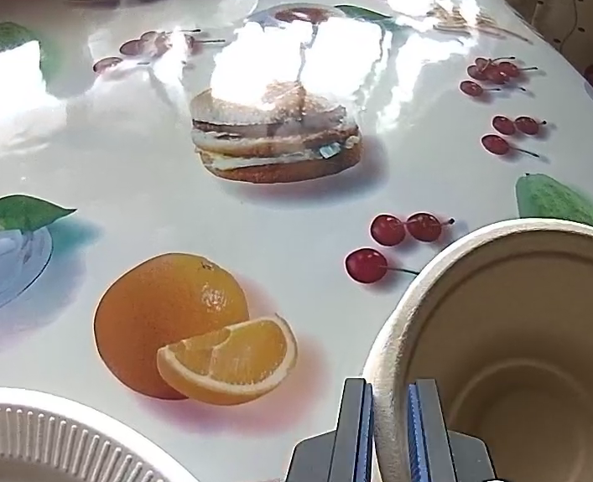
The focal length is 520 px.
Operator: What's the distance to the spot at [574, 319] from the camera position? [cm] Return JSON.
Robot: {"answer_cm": 16.2}
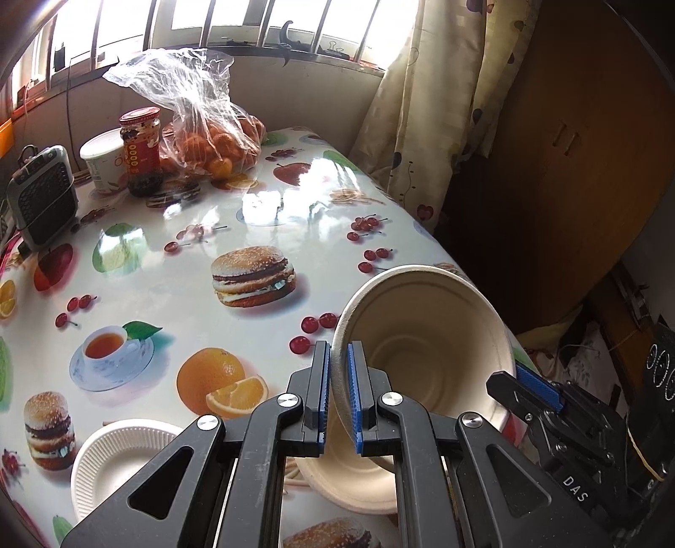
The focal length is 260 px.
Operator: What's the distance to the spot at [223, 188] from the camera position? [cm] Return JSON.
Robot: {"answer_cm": 36.5}
